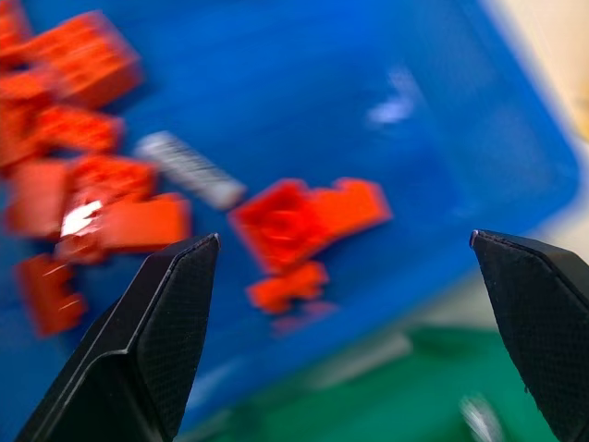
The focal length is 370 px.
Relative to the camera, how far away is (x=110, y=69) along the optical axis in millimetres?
168

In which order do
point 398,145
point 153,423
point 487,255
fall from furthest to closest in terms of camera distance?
point 398,145 > point 487,255 > point 153,423

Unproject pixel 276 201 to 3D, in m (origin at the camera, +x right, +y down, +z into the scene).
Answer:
(-0.008, -0.009, 0.168)

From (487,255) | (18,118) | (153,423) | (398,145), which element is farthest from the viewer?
(398,145)

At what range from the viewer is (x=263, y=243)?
0.534ft

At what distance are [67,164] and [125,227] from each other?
0.040 metres

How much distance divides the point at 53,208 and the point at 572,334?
0.572 ft

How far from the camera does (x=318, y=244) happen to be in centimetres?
16.6

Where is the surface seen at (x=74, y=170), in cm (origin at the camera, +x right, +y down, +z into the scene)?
(-9.6, -2.2, 15.7)

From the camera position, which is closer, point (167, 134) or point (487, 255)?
point (487, 255)

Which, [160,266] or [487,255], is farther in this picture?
[487,255]

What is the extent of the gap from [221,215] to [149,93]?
0.242ft

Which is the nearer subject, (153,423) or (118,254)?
(153,423)

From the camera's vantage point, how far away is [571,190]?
0.487 ft

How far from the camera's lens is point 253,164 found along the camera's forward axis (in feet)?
0.603

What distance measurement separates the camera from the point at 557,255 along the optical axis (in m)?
0.075

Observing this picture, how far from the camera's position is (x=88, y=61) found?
0.166 metres

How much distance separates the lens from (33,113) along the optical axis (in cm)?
16.1

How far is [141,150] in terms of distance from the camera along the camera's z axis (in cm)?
17.4

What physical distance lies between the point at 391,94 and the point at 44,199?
183 millimetres

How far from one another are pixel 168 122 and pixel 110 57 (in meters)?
0.039

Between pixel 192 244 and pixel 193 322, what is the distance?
1.8cm

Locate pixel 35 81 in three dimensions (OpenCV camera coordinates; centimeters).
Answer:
(-11.7, -6.3, 16.1)
